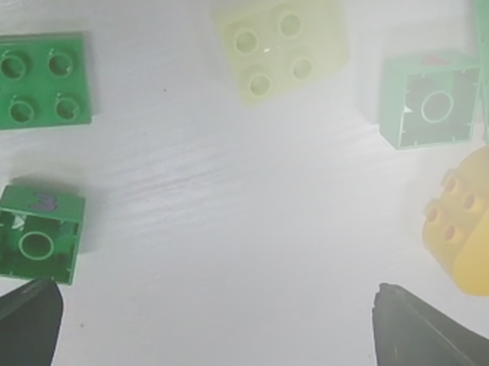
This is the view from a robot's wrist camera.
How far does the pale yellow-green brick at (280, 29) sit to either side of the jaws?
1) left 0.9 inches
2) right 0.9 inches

2)

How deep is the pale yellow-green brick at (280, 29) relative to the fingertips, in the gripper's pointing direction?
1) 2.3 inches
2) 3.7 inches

2)

